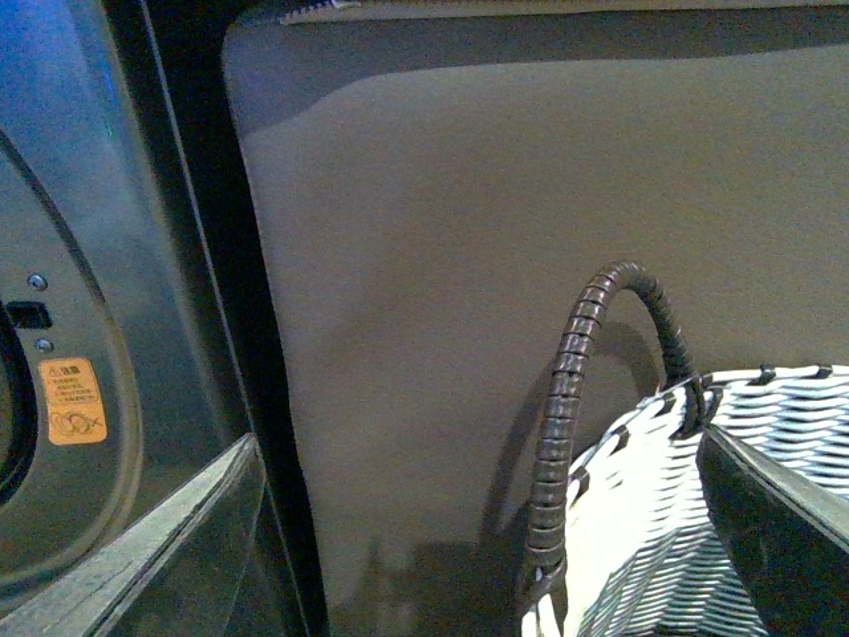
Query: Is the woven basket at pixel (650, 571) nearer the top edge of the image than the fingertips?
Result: No.
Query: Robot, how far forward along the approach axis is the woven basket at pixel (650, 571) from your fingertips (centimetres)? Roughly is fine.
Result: Something like 15 cm.
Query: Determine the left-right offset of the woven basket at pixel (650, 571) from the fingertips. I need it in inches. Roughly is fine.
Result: Roughly 6 in to the right.
